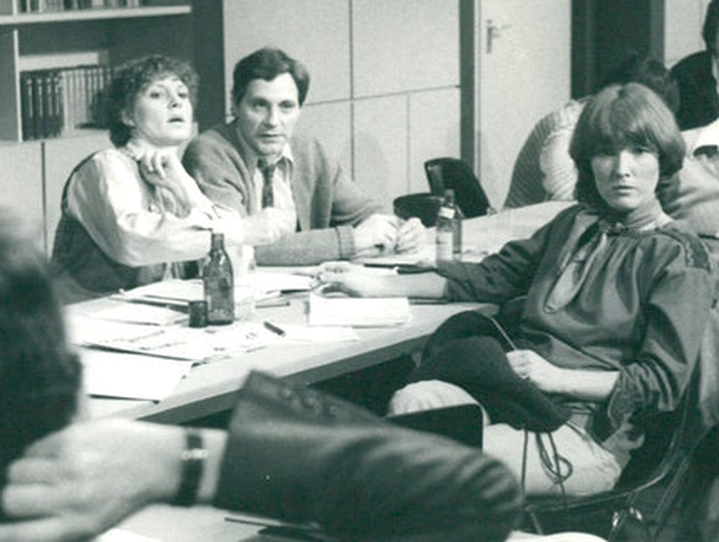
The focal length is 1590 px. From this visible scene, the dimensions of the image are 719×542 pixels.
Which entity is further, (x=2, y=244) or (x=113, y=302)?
(x=113, y=302)

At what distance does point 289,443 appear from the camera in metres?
1.15

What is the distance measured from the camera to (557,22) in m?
8.71

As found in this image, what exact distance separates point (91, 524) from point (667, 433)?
2.49m

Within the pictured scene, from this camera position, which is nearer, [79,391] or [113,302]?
[79,391]

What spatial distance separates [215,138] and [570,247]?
135cm

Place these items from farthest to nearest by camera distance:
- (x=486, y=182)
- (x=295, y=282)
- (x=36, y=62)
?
(x=486, y=182) > (x=36, y=62) > (x=295, y=282)

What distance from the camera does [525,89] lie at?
27.9 feet

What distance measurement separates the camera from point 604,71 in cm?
892

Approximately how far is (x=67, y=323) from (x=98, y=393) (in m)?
1.89

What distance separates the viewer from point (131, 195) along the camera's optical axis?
13.5ft

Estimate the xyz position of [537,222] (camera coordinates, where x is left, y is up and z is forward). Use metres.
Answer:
(-0.56, 0.15, 5.05)

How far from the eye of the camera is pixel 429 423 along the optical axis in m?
2.75

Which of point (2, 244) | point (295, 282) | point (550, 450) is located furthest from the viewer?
point (295, 282)

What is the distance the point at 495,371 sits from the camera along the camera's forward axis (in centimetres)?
331

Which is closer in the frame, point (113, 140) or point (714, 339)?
point (714, 339)

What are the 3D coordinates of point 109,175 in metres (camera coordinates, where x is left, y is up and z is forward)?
(0.65, 0.25, 4.11)

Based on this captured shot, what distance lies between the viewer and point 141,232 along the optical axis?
4052 mm

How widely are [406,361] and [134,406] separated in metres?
1.59

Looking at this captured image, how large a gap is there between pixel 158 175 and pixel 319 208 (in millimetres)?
801

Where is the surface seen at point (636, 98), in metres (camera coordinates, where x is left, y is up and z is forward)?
(-0.62, 0.39, 3.60)

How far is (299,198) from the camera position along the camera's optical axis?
4.83 metres

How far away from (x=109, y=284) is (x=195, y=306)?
625 millimetres
